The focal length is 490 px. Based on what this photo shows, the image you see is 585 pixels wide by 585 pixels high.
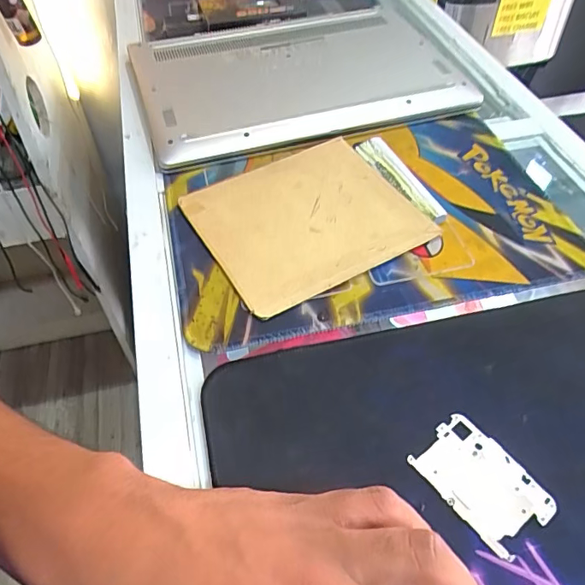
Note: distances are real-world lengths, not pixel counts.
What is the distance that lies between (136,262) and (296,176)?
5.74 inches

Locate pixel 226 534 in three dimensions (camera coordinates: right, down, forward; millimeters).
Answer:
(-24, 89, 179)

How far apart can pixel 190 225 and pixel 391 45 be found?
39.5 cm

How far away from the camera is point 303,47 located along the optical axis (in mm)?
526

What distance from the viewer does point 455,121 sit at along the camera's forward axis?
466mm

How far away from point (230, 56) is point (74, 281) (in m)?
0.698

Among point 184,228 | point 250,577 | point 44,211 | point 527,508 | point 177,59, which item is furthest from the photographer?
point 44,211

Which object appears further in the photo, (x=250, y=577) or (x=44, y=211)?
(x=44, y=211)

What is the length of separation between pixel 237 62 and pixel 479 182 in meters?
0.281

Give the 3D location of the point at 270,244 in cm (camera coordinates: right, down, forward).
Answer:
(-1.6, -3.5, 35.3)

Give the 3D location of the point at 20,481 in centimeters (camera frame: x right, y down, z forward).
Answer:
(-11.3, 7.9, 20.1)

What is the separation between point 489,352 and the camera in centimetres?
30.2

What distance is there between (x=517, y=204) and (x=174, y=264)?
0.274 metres

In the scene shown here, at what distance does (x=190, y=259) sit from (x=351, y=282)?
11.5 cm

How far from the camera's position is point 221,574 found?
0.542 ft

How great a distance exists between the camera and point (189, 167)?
0.413 m

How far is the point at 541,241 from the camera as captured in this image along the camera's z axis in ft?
1.200

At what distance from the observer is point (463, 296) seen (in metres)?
0.331

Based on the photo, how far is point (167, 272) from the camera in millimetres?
339

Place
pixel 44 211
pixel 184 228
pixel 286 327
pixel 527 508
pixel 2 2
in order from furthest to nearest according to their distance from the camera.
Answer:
pixel 44 211 → pixel 2 2 → pixel 184 228 → pixel 286 327 → pixel 527 508

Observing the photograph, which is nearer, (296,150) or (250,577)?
(250,577)

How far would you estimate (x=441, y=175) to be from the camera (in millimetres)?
412

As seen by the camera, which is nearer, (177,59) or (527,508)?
(527,508)
